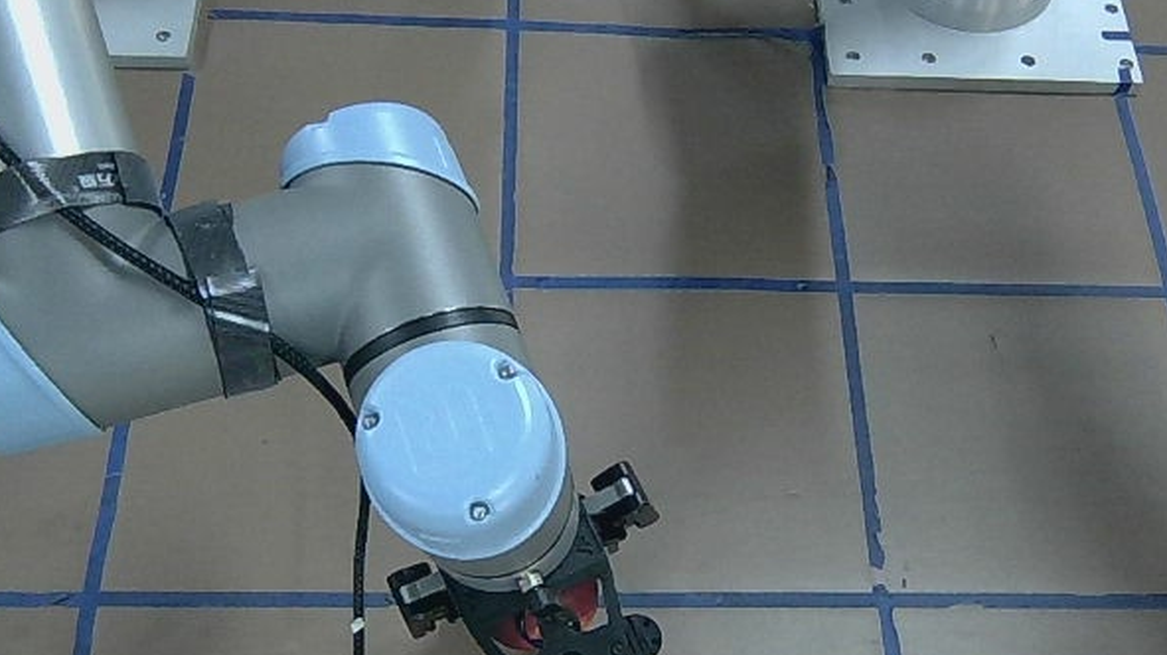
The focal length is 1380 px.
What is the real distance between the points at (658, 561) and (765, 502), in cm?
8.4
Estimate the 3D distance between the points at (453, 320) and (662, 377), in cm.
40.7
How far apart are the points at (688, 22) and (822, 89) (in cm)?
12.2
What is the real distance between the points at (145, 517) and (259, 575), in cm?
8.4
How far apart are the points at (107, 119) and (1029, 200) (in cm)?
70.9
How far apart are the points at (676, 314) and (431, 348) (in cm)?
45.8
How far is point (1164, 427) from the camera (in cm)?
93.9
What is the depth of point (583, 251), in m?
0.987
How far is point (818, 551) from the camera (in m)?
0.876
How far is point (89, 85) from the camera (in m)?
0.539
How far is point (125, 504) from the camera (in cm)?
87.4
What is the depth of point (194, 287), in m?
0.530
